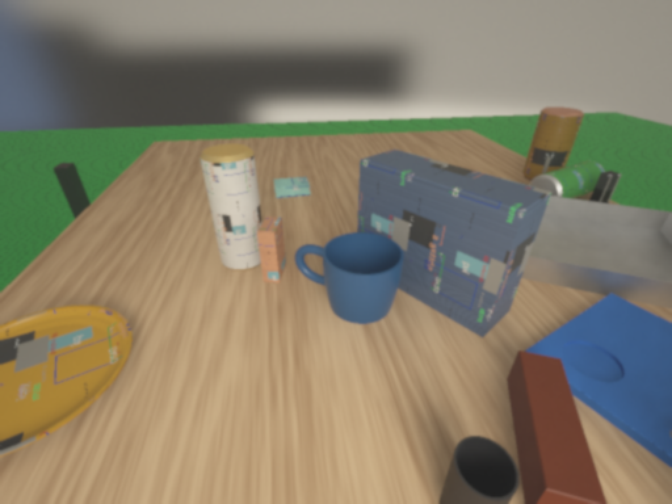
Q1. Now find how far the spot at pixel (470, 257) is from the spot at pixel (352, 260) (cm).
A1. around 12.3 cm

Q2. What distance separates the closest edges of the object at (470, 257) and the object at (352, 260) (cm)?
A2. around 0.8 cm

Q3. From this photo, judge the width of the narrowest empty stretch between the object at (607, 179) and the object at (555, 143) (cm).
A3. around 10.9 cm

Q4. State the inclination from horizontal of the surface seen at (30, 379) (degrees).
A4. around 0 degrees

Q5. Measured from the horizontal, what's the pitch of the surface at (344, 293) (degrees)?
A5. around 86 degrees

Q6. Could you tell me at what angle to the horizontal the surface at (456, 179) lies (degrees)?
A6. around 0 degrees

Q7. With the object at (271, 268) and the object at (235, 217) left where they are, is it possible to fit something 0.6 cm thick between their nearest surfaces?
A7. yes

